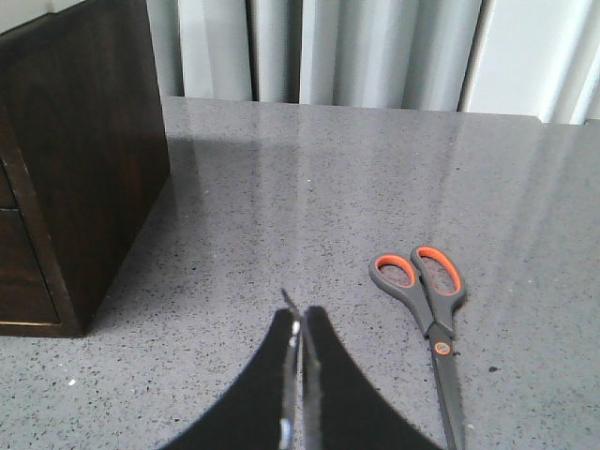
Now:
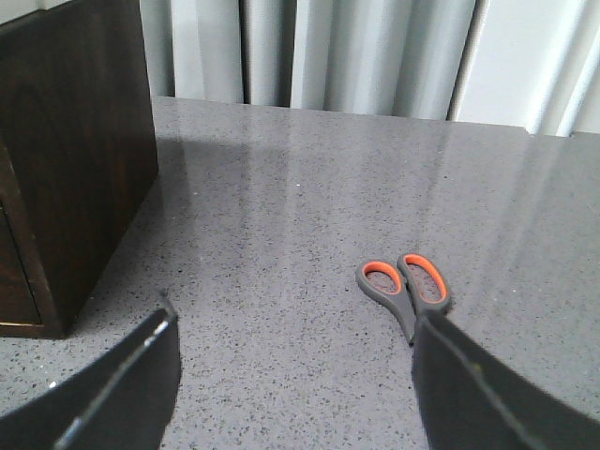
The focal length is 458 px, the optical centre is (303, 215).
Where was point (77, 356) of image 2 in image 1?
[95, 354]
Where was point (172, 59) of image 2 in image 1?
[181, 59]
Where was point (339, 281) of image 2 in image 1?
[352, 275]
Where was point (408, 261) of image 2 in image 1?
[421, 253]
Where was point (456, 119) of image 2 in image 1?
[467, 110]
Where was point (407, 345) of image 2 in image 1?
[422, 338]
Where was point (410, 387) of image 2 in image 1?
[425, 380]
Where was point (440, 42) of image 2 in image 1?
[449, 33]
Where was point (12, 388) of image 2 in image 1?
[33, 387]
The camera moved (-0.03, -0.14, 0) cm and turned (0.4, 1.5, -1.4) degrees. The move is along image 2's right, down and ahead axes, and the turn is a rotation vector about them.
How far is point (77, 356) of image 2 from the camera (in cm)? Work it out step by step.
In image 1: (95, 354)
Lens distortion: small
With the camera's turn undone = (95, 354) rotated by (-0.4, -1.5, 1.4) degrees = (76, 354)
Parallax in y = 354 - 356 = -2 px, too small to triangulate
Estimated depth ≈ 32.5 cm
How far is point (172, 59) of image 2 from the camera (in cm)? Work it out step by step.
In image 1: (181, 59)
Lens distortion: small
With the camera's turn undone = (181, 59) rotated by (-0.4, -1.5, 1.4) degrees = (172, 58)
Parallax in y = 58 - 59 = -1 px, too small to triangulate
Estimated depth ≈ 72.5 cm
